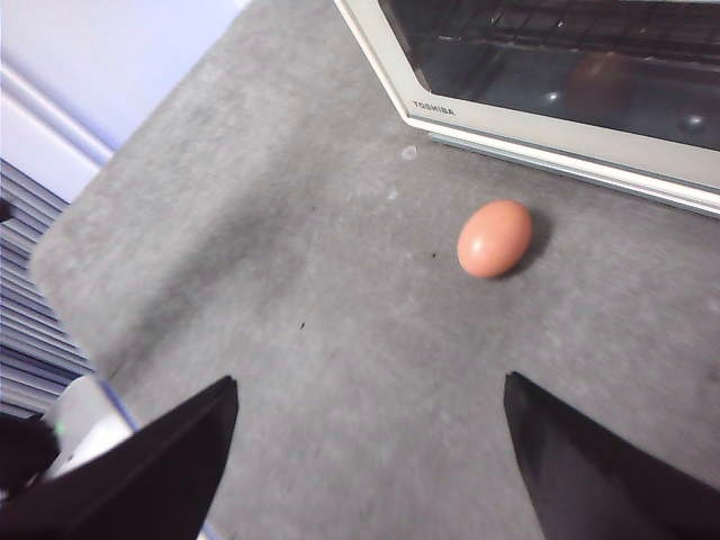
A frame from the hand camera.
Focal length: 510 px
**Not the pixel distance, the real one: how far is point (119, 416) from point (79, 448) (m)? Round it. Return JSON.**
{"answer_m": 0.05}

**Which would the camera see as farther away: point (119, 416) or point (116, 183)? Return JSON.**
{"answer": "point (116, 183)"}

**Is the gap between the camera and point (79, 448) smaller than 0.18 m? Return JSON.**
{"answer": false}

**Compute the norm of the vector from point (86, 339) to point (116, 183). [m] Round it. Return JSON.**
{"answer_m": 0.24}

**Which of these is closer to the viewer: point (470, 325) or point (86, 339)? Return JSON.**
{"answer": "point (470, 325)"}

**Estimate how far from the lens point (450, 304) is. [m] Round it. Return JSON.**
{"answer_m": 0.36}

